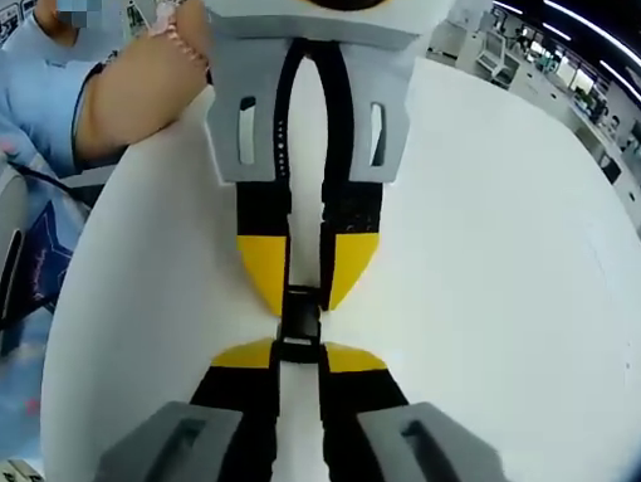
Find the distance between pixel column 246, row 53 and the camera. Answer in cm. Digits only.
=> 7.2
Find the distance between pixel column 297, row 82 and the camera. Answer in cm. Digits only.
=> 28.6
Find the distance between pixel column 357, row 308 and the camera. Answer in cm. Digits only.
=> 14.5
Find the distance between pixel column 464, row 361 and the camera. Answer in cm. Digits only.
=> 13.3
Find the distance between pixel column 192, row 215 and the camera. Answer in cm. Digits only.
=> 16.1
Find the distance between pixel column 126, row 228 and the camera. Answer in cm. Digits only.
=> 14.7
